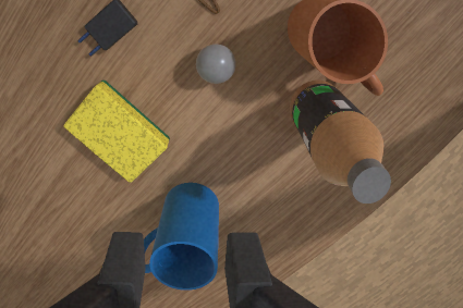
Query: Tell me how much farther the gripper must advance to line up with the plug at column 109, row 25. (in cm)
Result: 27.8
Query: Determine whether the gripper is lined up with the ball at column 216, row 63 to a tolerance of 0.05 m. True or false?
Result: true
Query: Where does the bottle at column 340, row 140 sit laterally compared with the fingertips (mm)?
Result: 117 to the right
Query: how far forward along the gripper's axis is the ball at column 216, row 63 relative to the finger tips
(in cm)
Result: 24.7
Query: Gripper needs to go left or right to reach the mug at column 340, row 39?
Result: right
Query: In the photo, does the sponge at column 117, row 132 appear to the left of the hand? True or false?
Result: true
